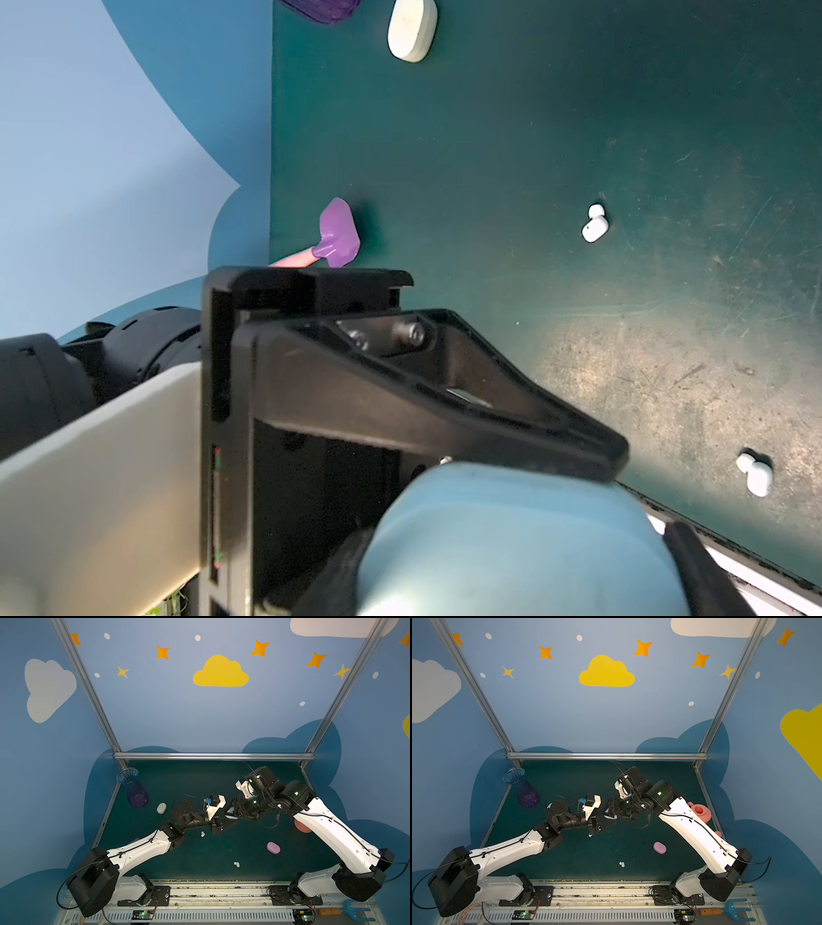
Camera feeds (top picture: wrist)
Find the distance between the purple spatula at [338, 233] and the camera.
557 millimetres
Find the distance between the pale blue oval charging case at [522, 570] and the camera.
75 millimetres
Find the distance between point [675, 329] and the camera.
308 millimetres
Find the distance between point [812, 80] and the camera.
230 millimetres
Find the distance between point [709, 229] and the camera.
282 millimetres
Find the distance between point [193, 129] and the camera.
626 millimetres
